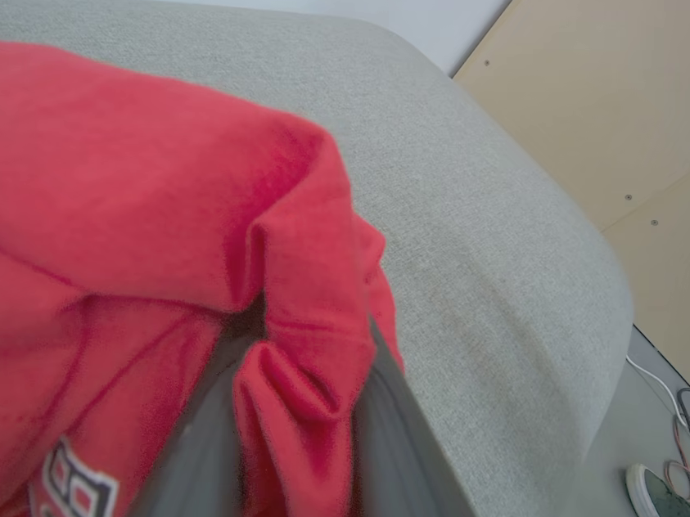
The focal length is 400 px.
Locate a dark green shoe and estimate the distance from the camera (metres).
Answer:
(670, 511), 0.798 metres

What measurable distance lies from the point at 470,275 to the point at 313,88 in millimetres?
198

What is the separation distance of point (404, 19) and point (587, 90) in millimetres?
448

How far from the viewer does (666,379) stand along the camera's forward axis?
1144 mm

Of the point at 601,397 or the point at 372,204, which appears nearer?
the point at 372,204

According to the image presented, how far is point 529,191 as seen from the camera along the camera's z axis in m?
0.47

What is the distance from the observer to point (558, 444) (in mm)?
275

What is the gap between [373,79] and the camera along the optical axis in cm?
41.5

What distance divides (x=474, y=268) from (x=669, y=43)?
31.55 inches

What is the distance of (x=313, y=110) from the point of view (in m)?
0.31

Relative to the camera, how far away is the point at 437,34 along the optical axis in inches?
33.93

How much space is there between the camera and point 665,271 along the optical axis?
3.384 ft

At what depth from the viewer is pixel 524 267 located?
0.36 metres

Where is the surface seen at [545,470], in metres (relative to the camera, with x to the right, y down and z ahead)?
(0.120, 0.128, 0.256)

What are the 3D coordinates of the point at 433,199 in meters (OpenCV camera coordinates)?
(0.072, -0.049, 0.337)

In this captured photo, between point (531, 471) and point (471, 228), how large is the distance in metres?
0.18

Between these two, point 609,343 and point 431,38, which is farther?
point 431,38

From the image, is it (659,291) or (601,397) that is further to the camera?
(659,291)
